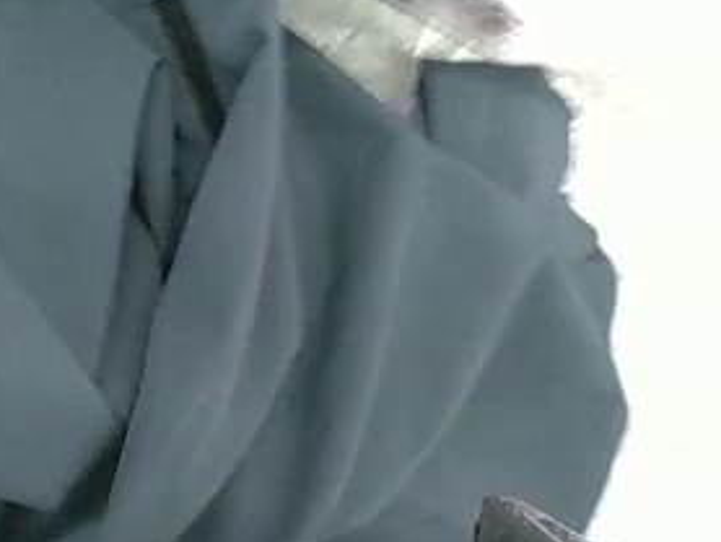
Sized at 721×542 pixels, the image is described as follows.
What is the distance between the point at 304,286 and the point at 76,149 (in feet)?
0.261

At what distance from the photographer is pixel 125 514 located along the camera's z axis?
234mm

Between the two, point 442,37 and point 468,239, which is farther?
point 442,37

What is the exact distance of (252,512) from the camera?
0.281 meters

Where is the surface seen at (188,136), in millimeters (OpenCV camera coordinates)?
(-47, -36, 274)

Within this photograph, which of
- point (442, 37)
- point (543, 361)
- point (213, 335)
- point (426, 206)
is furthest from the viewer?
point (442, 37)

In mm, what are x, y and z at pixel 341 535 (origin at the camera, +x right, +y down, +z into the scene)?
(-6, 83, 315)

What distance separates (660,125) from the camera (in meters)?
0.482

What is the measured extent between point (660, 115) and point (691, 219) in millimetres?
50

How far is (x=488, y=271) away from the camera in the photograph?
0.336m

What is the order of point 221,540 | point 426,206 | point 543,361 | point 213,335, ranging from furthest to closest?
point 543,361 > point 426,206 > point 221,540 > point 213,335

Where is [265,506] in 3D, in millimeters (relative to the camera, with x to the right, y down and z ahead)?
(-27, 67, 283)

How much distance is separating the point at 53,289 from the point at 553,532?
15.8 cm

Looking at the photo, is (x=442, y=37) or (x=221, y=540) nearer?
(x=221, y=540)

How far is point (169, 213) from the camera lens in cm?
27.0

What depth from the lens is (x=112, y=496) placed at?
0.237 metres

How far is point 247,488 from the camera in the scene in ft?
0.924

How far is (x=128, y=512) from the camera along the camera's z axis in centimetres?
23.5

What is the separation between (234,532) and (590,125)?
260 mm

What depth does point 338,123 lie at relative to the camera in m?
0.323

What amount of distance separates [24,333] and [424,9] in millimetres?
220

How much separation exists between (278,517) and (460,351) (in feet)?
0.274

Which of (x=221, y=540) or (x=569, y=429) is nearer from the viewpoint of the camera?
(x=221, y=540)
